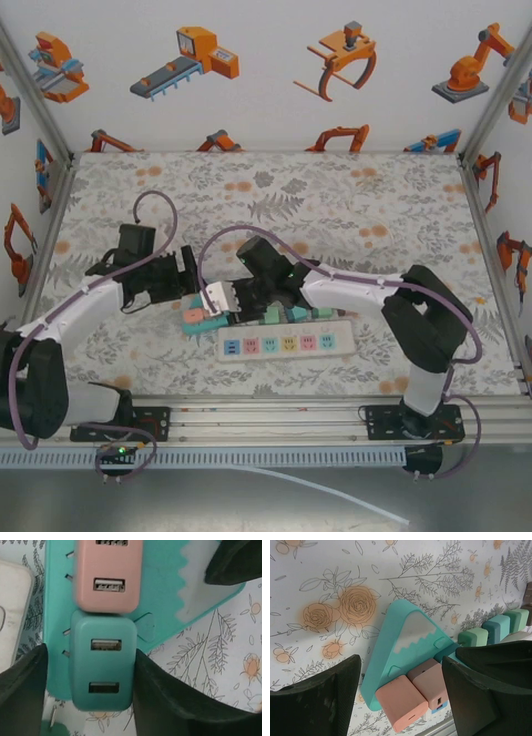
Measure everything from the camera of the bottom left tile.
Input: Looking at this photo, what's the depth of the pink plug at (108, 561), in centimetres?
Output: 11.5 centimetres.
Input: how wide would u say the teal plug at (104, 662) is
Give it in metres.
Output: 0.027 metres.
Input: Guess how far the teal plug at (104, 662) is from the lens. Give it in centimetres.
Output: 12.2 centimetres.
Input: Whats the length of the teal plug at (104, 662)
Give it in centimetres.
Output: 4.0 centimetres.
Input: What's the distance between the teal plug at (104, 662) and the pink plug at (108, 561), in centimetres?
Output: 4.1 centimetres.
